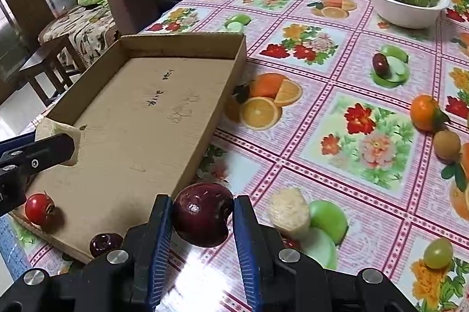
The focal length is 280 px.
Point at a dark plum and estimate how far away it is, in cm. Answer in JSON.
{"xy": [381, 63], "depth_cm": 26.6}
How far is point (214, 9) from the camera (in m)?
0.483
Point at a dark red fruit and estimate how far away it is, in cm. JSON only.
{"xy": [105, 243], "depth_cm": 19.2}
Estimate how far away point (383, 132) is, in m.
0.226
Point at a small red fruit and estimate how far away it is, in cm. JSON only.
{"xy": [39, 208], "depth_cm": 23.0}
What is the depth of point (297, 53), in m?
0.340
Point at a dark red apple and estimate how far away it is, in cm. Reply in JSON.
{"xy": [202, 213], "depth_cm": 11.4}
